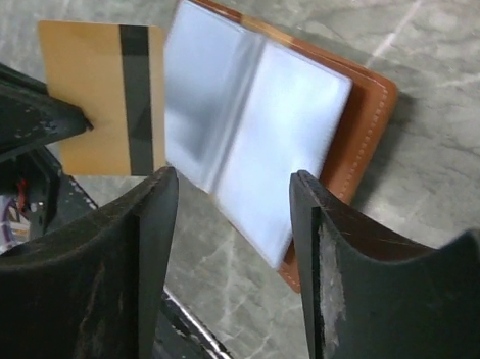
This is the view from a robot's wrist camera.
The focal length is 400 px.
Answer right or left: which side of the brown card holder near <374, 95> is the gripper on in the image? Answer: Left
In which direction, left or right, would the tan credit card need to slide to be horizontally centred in this wrist-camera image? Answer: Right
Does a forward move of 4 centimetres leave the gripper's fingertips short of the tan credit card? Answer: Yes
Would a 1 centimetre advance of the gripper leave its fingertips short of the spot where they're even with the brown card holder near <374, 95>? Answer: Yes
